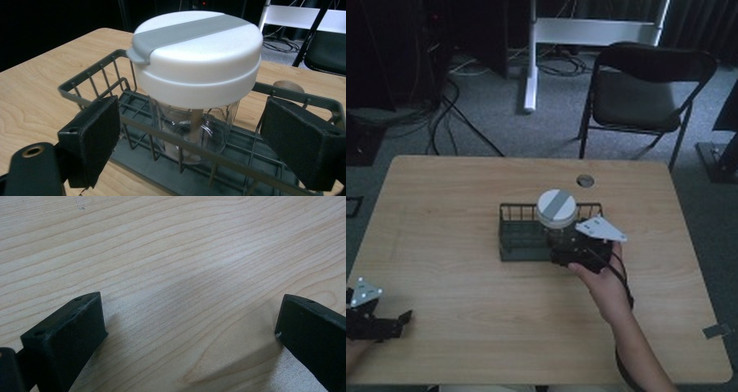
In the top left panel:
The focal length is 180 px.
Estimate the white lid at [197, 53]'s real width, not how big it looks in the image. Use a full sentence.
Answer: The width across the white lid at [197, 53] works out to 76 mm.
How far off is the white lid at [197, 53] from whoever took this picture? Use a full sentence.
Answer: Relative to the camera, the white lid at [197, 53] sits at a depth of 88 mm.
